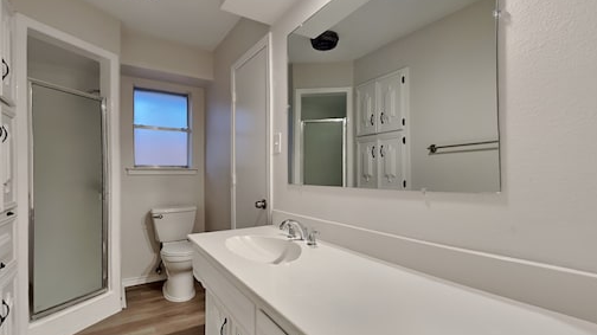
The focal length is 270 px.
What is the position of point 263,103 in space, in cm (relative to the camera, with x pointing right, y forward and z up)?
(-24, 186, 44)

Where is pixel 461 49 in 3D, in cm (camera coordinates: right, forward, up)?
(49, 83, 35)

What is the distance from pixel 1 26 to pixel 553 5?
223 centimetres

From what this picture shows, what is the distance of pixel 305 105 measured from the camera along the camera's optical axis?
1.49 metres

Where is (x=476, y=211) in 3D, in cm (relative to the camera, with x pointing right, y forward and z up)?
(49, 76, -12)

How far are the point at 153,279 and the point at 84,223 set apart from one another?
0.91m

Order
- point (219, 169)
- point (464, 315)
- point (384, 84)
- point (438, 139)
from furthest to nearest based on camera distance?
point (219, 169)
point (384, 84)
point (438, 139)
point (464, 315)

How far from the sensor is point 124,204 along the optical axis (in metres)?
2.61

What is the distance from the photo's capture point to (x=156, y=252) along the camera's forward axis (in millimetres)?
2744

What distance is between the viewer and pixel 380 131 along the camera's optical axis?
1.08 m

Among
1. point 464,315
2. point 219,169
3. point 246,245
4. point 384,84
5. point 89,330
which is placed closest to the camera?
point 464,315

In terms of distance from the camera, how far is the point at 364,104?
115 cm

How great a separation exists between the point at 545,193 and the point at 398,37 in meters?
0.70

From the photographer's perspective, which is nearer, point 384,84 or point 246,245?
point 384,84

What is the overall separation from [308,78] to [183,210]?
76.7 inches

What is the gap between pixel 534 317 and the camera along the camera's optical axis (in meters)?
0.58

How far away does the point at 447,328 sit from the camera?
54cm

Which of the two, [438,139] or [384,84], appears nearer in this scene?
[438,139]

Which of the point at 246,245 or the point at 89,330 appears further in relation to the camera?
the point at 89,330

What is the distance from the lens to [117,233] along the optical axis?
85.5 inches

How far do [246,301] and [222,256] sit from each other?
26cm

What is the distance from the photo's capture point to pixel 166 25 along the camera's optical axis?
234 centimetres

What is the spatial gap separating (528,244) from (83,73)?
11.1 ft
